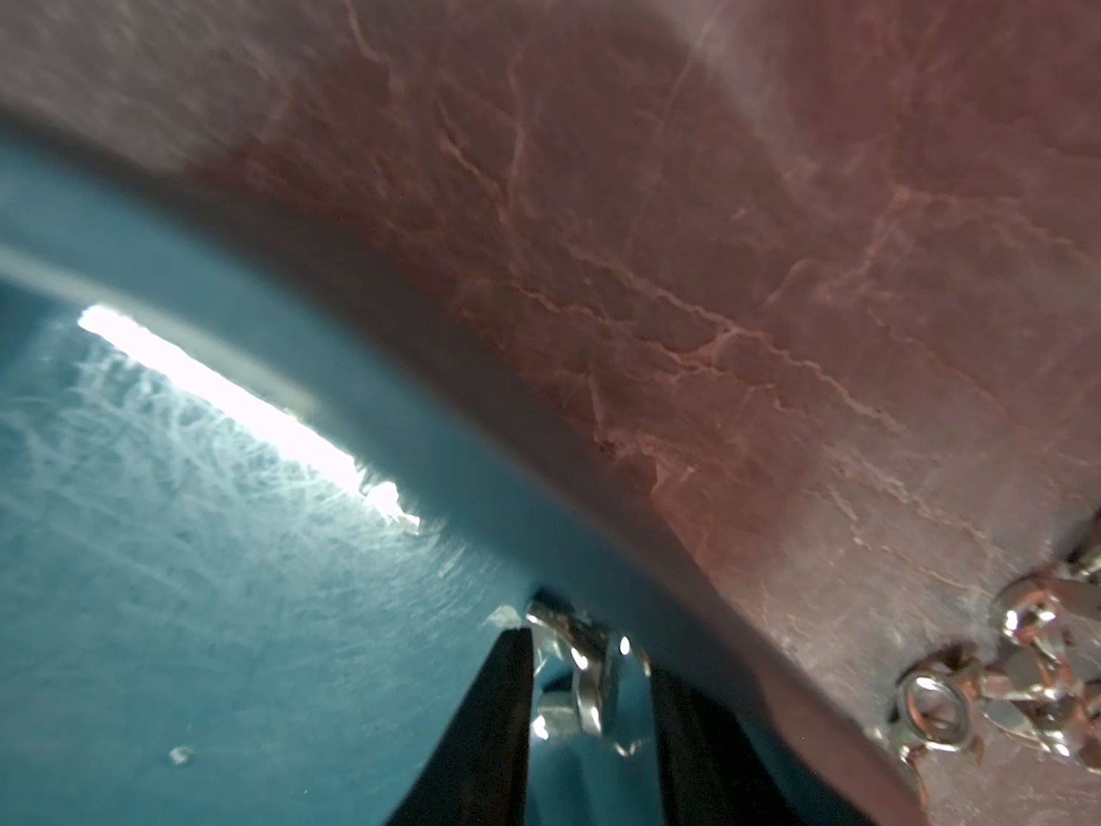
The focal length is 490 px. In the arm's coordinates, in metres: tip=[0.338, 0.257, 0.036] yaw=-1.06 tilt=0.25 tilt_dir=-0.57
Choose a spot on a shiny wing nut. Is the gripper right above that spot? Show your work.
Shiny wing nut: pixel (580, 678)
Spot straight below the gripper: (564, 564)
Offset right in the picture ≈ 0.001 m
Offset up in the picture ≈ -0.021 m
Picture right, in the arm's axes = (cos(yaw), sin(yaw)) = (cos(-1.06), sin(-1.06)) = (0.489, -0.872)
Picture up, in the arm's axes = (-sin(yaw), cos(yaw)) = (0.872, 0.489)
Move = offset right × picture right + offset up × picture up = 0.001 × (0.489, -0.872) + (-0.021) × (0.872, 0.489) = (-0.018, -0.011) m
Target = tip + move = (0.338, 0.257) + (-0.018, -0.011) = (0.320, 0.246) m
Length of the move = √((-0.018)² + (-0.011)²) = 0.021 m
Lined up (within 0.02 m)? 0.021 ≥ 0.02, so no
